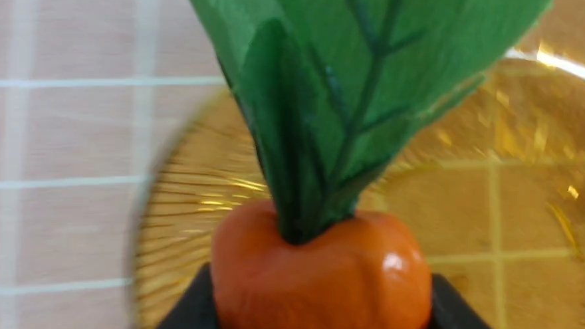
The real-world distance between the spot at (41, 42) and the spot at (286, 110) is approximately 19.3 cm.
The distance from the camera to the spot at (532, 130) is 24.8 cm.
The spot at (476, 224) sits 24.5 cm from the camera.
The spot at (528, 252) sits 24.5 cm from the camera.
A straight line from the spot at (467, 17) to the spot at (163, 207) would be 17.8 cm long.
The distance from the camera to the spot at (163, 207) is 24.0 cm.
